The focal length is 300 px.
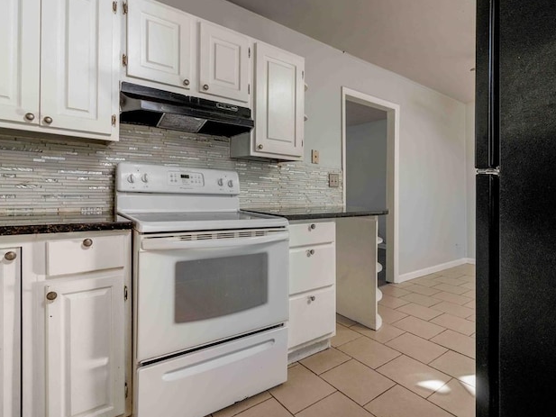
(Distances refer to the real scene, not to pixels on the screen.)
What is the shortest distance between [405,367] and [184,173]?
1763 millimetres

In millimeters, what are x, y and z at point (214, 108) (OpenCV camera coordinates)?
(-353, -552, 1647)

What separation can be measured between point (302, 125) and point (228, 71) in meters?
0.64

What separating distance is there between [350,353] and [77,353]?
1.54 m

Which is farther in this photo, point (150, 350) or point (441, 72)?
point (441, 72)

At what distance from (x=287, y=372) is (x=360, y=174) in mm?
4949

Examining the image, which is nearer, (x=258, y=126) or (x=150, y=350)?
(x=150, y=350)

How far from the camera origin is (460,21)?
235cm

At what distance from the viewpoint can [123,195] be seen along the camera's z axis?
1612 millimetres

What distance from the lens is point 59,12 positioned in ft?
4.24

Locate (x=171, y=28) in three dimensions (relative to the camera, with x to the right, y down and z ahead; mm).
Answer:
(-565, -956, 1583)

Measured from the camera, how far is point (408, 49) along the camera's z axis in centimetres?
279

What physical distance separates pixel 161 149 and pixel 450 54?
112 inches

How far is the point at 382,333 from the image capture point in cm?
225

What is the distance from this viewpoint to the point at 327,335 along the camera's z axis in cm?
195

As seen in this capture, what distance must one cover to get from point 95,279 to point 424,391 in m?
1.68

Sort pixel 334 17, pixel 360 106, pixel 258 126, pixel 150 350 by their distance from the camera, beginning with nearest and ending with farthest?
1. pixel 150 350
2. pixel 258 126
3. pixel 334 17
4. pixel 360 106

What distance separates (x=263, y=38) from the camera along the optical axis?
2300 millimetres

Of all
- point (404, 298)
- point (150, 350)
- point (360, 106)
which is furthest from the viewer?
point (360, 106)

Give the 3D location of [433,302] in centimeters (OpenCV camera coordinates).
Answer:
(150, 90, 290)

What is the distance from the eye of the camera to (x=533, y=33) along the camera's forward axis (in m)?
0.45

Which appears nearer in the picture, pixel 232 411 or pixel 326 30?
pixel 232 411

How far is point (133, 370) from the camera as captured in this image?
1.25 meters
